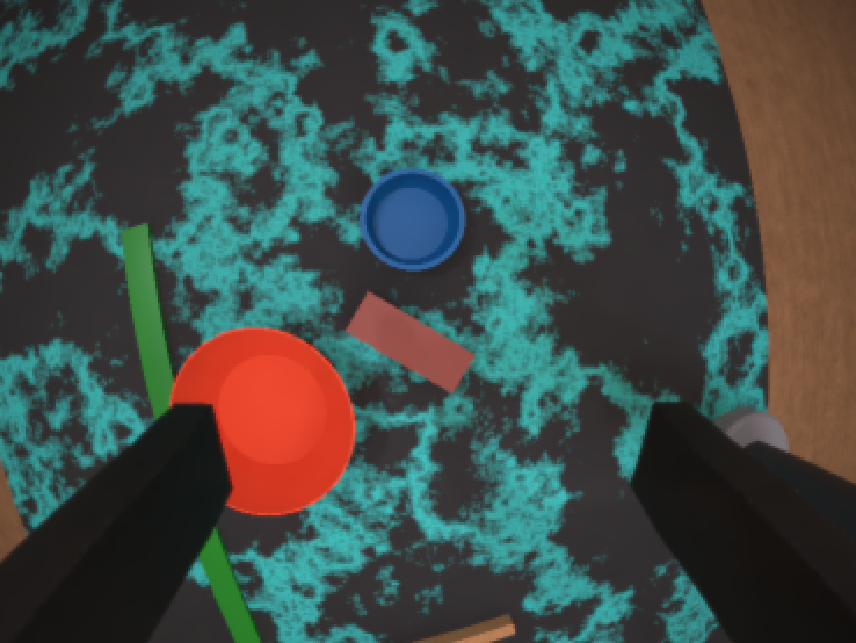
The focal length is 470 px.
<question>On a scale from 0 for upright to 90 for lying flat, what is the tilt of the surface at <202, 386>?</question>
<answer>29°</answer>
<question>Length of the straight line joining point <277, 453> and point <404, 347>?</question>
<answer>9.0 centimetres</answer>
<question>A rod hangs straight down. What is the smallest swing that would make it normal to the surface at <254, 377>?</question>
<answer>0°</answer>
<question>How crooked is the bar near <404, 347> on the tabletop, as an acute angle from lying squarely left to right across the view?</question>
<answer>31°</answer>
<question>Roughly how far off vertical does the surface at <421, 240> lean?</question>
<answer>89°</answer>
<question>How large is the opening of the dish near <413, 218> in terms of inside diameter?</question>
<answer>4.6 centimetres</answer>
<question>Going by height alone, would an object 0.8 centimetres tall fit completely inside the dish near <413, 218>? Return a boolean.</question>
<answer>True</answer>
